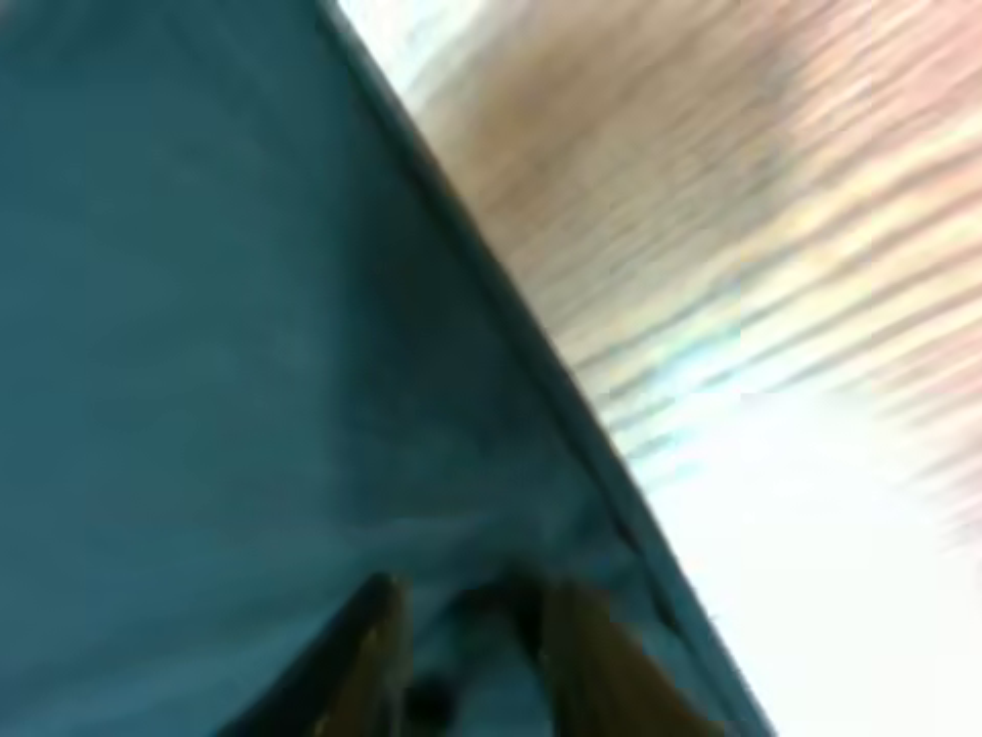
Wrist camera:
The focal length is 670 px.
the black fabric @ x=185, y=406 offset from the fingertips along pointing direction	7.0 centimetres.
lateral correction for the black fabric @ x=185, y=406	Left.
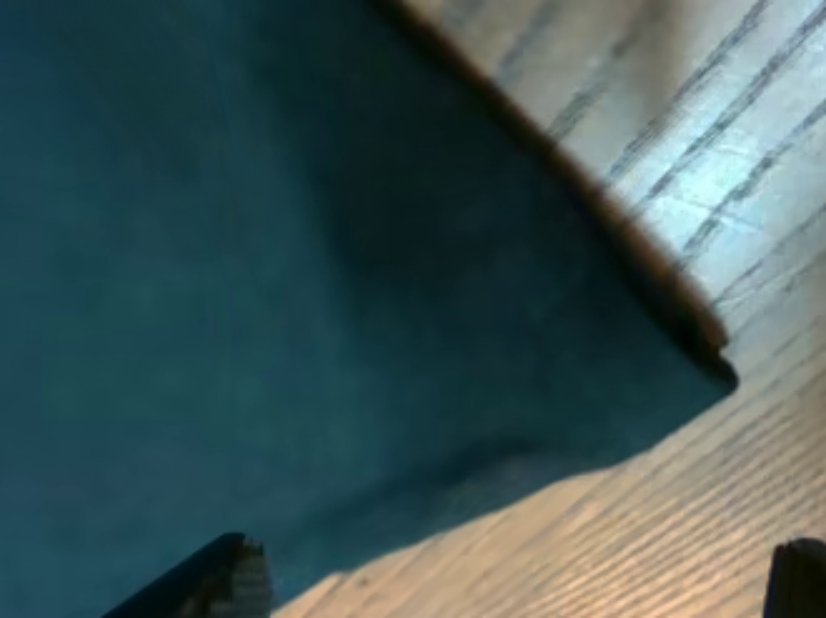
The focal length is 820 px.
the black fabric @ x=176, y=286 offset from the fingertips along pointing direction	5.4 centimetres.
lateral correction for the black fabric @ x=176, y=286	Left.
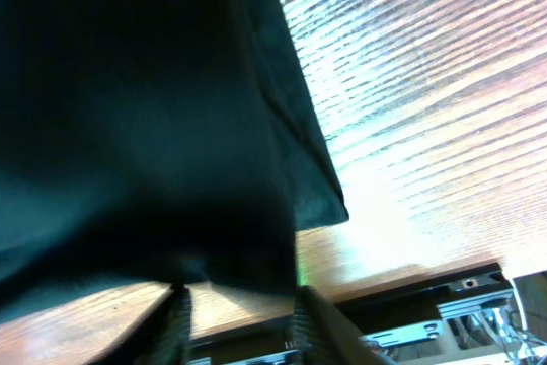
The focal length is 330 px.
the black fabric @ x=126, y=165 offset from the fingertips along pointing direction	2.4 centimetres.
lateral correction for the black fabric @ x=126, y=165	Left.
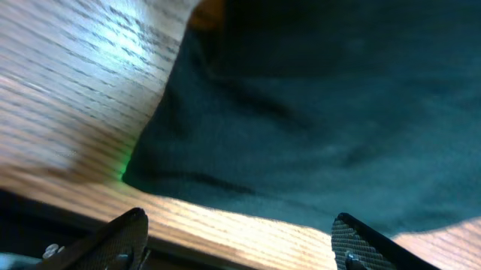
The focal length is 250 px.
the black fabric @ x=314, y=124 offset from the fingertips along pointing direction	1.1 centimetres.
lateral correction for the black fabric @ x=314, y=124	Right.
